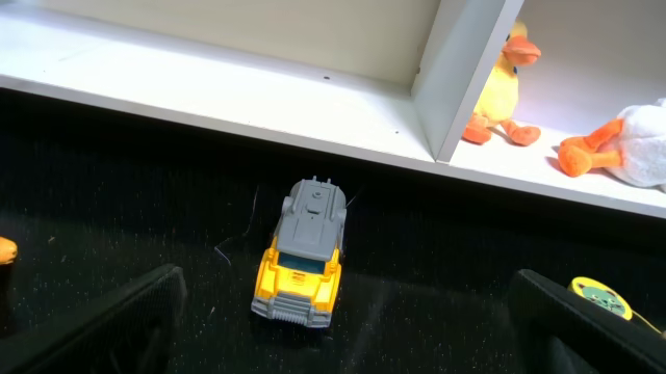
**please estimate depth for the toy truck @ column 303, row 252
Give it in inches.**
8.8 in

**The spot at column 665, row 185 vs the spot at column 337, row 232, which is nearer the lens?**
The spot at column 337, row 232

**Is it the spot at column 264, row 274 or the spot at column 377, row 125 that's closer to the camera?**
The spot at column 264, row 274

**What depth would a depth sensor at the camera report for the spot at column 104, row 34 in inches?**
15.5 in

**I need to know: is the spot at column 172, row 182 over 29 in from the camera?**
No

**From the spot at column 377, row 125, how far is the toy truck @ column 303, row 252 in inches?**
6.7 in

